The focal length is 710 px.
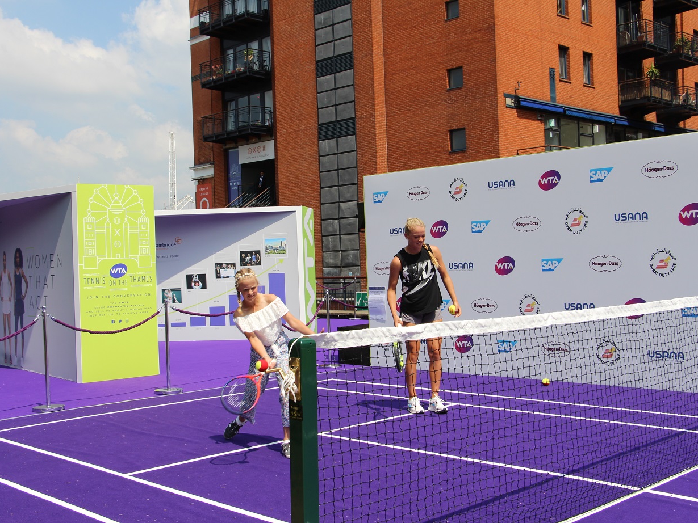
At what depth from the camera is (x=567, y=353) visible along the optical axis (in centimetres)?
1017

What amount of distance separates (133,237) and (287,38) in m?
22.8

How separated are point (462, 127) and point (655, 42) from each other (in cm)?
1290

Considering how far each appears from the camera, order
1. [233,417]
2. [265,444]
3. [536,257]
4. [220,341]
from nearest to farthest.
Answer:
[265,444] → [233,417] → [536,257] → [220,341]

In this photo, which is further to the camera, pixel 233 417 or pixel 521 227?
pixel 521 227

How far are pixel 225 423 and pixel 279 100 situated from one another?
87.8 feet

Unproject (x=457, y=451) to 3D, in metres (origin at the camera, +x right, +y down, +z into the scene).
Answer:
(1.00, 1.76, 6.57)

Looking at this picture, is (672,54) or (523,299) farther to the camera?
(672,54)

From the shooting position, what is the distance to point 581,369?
390 inches

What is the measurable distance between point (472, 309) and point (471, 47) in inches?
706

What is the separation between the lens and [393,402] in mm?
8918

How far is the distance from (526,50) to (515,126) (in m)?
3.13

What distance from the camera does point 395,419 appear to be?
26.2 ft

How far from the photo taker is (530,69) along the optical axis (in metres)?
27.1

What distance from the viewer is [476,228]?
1098 cm

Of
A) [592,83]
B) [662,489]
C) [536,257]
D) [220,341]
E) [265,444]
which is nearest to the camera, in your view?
[662,489]

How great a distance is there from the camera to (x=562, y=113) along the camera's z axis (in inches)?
1112

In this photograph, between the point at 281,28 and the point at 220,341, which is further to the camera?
the point at 281,28

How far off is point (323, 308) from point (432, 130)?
26.9ft

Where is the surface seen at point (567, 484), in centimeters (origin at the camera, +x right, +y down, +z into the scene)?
(169, 173, 551)

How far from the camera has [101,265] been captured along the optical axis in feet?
38.1

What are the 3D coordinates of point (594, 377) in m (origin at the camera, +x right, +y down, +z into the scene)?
(3.35, 1.58, 9.69)

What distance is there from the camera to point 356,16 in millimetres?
29557
